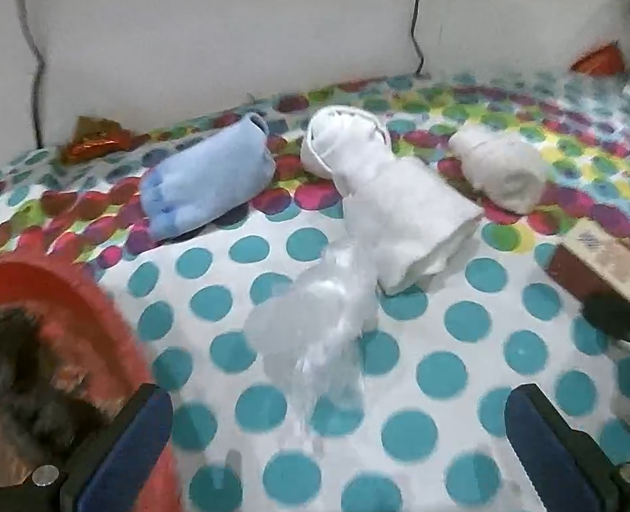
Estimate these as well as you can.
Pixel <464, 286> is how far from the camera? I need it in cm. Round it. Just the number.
21

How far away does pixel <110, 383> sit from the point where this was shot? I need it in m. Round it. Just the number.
0.19

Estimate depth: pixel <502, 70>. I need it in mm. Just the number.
378

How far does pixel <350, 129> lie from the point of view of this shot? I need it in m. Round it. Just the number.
0.24

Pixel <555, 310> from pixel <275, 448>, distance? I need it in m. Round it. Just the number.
0.16

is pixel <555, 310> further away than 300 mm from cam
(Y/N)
N

